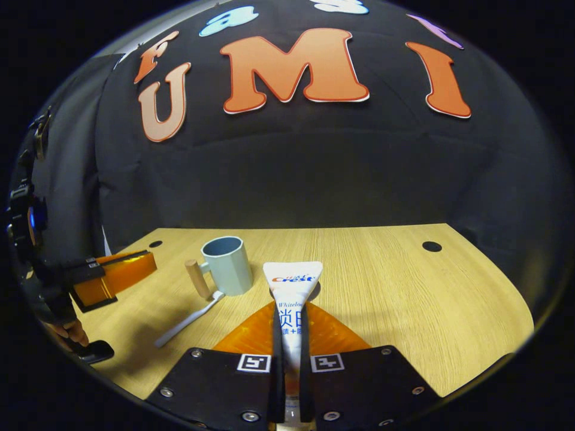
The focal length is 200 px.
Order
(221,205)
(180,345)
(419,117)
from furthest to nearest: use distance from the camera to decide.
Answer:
(221,205) → (419,117) → (180,345)

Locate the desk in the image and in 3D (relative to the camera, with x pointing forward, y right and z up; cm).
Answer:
(412, 299), at (23.5, 20.4, -15.4)

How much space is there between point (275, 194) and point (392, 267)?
343 mm

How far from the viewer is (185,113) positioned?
42.3 centimetres

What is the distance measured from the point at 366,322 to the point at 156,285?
0.422 m

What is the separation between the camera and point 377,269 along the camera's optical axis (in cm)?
32.6

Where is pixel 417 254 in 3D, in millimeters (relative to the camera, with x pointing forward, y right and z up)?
(343, 285, -94)

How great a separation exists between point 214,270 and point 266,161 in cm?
31.7

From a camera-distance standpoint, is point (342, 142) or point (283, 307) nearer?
point (283, 307)

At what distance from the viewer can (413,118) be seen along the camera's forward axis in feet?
1.039

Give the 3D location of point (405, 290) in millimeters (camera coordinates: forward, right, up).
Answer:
(258, 202, -144)

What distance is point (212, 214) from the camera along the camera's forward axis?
576mm

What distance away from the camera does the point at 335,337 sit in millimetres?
81

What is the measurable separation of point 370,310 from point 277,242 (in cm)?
29.6

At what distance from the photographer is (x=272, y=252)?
0.434 meters

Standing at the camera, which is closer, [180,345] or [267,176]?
[180,345]

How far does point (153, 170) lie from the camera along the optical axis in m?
0.529

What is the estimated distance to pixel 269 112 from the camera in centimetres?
39.1
